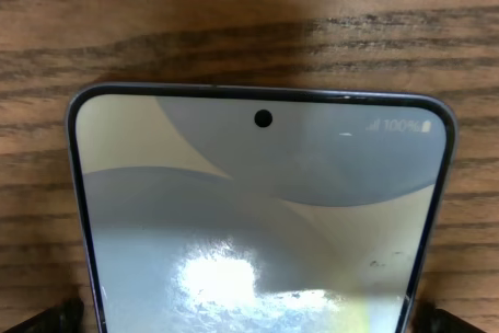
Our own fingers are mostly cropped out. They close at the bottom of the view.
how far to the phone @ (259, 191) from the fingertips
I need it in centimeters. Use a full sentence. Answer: Measured at the fingertips, my distance to the phone @ (259, 191) is 4.1 centimeters.
